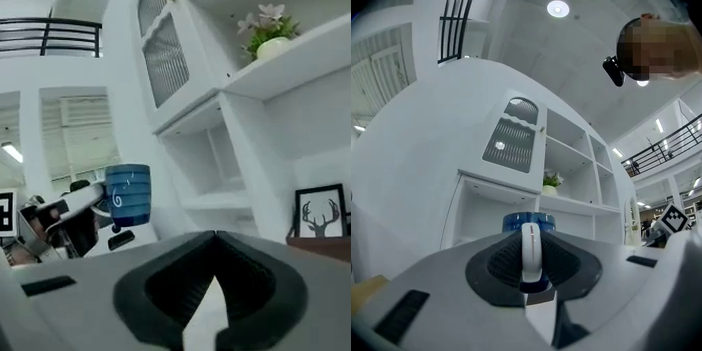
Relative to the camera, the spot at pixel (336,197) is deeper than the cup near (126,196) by 57 mm.
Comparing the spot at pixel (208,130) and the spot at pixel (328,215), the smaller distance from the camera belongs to the spot at pixel (328,215).
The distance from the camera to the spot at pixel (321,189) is 347 mm.
